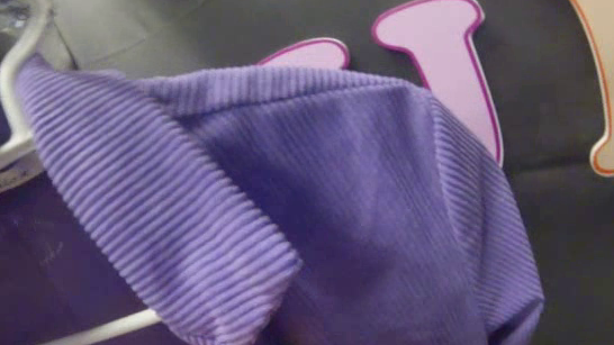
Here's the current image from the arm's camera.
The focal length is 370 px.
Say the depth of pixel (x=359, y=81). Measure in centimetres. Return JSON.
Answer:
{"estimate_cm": 14}
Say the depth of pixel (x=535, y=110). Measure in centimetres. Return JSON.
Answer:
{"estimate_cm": 32}
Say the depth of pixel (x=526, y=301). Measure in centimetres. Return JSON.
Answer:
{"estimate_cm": 18}
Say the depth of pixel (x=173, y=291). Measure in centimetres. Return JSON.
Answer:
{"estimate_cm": 10}
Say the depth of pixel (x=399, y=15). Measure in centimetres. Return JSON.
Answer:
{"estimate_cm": 34}
